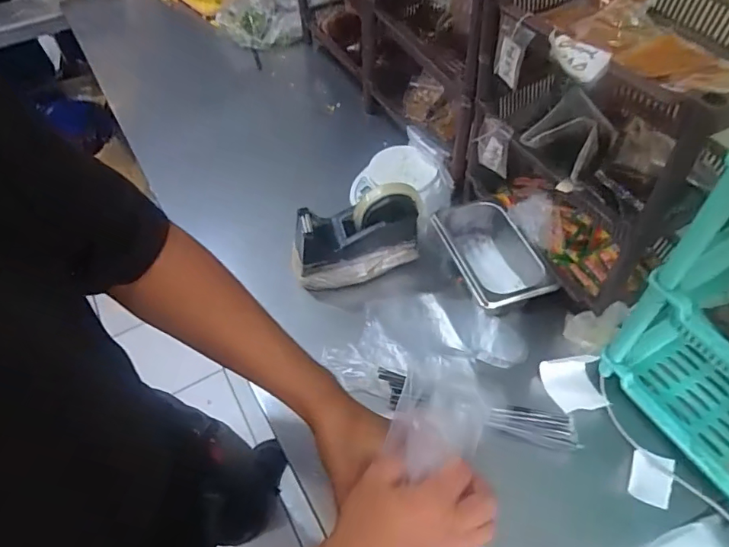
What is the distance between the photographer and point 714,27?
0.517m

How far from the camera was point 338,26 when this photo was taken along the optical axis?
1039mm

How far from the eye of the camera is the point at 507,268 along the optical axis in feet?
2.263

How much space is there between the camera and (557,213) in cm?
70.0

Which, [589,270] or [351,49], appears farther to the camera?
[351,49]

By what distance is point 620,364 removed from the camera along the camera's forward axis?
0.547m

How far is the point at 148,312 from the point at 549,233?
52.5 cm

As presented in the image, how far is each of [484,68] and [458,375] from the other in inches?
15.76

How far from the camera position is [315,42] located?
1083 mm

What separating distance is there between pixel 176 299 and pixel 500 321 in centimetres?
39.3

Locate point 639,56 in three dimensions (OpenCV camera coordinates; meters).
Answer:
(0.271, -0.213, 0.497)

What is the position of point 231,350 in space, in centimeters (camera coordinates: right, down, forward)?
(-11.8, 6.8, 45.0)

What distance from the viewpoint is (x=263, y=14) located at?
1.117m

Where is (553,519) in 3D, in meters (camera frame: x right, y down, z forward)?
(0.190, 0.247, 0.507)

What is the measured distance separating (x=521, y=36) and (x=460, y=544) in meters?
0.489

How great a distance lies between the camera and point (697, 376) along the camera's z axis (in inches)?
22.96

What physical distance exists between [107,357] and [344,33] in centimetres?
78.7

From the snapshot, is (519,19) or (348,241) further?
(348,241)

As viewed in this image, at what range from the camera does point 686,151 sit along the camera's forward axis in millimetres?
441

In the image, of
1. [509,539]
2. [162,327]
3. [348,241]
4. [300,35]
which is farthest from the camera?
[300,35]

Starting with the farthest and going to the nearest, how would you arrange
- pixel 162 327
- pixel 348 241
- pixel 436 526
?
1. pixel 348 241
2. pixel 162 327
3. pixel 436 526

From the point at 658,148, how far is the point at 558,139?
3.91 inches

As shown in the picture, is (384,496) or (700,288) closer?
(384,496)
